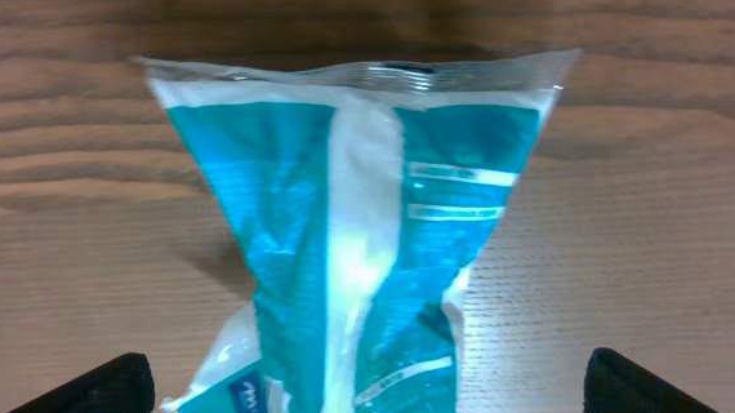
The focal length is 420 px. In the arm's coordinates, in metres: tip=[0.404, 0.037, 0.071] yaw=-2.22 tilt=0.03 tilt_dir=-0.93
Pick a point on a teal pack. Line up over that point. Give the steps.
Teal pack: pixel (360, 156)
Going straight down, the gripper lands at: (346, 308)
Offset right in the image: about 0.004 m
Offset up in the image: about 0.042 m
Image right, in the arm's axes = (cos(yaw), sin(yaw)) = (cos(-2.22), sin(-2.22)) = (-0.605, -0.797)
Image up, in the arm's axes = (-sin(yaw), cos(yaw)) = (0.797, -0.605)
Move = offset right * image right + offset up * image up = 0.004 * (-0.605, -0.797) + 0.042 * (0.797, -0.605) = (0.031, -0.029) m
Goal = tip + move = (0.404, 0.037) + (0.031, -0.029) = (0.435, 0.008) m
Length of the move = sqrt(0.031^2 + (-0.029)^2) = 0.042 m
Lined up to begin with (within 0.02 m)? 0.042 >= 0.02, so no
